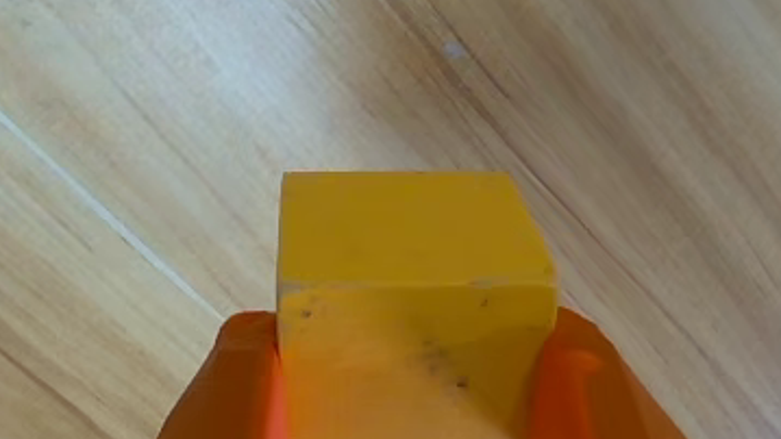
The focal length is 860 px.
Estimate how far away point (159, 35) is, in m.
0.21
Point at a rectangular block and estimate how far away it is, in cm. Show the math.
Pixel: (416, 277)
Edges: (279, 327), (551, 327)
Size in pixels = 551 - 279 = 272 px
Physical size ~ 4.1 cm
Distance from the camera = focal length * physical size / size in pixels = 860 * 4.1 / 272 = 13.0 cm
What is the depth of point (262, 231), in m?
0.24
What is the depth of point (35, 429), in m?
0.28
